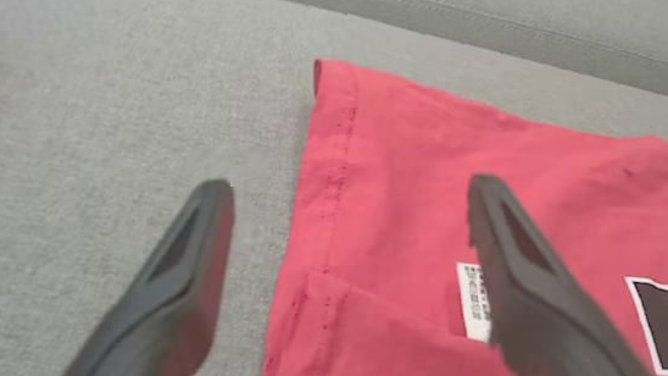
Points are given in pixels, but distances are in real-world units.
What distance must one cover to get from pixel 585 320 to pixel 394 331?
0.116m

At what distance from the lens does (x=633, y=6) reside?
596 millimetres

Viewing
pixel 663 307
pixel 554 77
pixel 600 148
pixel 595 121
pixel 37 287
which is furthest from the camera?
pixel 554 77

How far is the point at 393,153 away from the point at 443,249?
0.046 meters

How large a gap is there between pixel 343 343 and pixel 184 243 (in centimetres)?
10.5

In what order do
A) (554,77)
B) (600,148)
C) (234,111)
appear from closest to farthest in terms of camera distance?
(234,111), (600,148), (554,77)

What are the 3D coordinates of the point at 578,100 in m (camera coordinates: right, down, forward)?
(0.154, -0.055, 0.367)

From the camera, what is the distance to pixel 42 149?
229 millimetres

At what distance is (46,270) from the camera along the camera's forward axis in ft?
0.634

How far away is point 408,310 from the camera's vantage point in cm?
20.3

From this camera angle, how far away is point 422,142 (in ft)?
0.880

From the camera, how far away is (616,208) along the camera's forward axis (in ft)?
0.903

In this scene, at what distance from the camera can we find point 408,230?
0.232m

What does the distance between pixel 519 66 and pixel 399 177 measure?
189mm

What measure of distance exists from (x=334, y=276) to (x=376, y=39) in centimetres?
20.8

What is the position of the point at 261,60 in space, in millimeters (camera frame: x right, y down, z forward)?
(-38, -68, 312)

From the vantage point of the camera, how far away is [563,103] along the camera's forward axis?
358 mm

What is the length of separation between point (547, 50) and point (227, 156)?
1.342ft

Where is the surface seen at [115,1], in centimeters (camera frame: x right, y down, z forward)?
(-12.1, -10.3, 32.4)

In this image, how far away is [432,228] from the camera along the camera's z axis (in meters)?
0.236

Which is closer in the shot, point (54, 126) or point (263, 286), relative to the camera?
point (263, 286)

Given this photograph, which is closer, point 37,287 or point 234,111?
point 37,287
